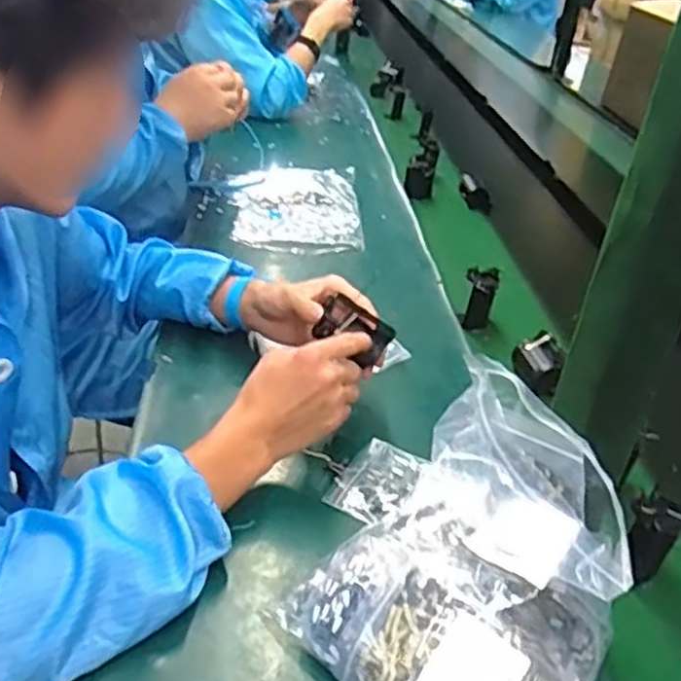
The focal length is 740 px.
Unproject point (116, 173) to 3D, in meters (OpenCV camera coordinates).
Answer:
(-0.287, -0.214, 0.949)

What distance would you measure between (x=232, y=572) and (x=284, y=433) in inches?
4.60

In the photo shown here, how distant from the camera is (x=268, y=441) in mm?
610

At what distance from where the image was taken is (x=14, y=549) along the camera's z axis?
504 millimetres

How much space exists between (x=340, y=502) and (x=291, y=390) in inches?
4.09

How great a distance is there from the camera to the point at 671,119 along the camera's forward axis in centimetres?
38.7

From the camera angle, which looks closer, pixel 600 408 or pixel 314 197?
pixel 600 408

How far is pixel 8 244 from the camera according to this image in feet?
2.119

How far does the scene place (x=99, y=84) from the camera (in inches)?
19.97

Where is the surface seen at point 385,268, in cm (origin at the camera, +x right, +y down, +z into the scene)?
(6.2, -10.0, 102.0)

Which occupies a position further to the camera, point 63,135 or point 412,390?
point 412,390

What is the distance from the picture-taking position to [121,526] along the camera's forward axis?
20.04 inches

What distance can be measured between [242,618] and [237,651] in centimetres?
2.5

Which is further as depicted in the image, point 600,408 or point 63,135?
point 63,135

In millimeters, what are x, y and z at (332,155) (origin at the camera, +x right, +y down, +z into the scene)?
(-16, -365, 1454)

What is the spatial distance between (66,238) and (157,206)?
1.044 feet

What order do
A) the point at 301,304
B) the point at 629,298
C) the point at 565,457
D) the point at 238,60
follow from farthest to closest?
the point at 238,60, the point at 301,304, the point at 565,457, the point at 629,298

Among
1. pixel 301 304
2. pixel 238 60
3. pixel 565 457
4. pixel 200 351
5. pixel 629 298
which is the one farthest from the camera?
pixel 238 60

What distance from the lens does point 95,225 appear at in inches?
34.19

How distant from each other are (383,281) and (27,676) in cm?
64.4

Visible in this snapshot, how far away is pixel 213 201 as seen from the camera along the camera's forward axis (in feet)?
3.868

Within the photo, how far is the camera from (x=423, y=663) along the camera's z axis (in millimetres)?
457

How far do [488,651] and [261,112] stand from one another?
51.60 inches
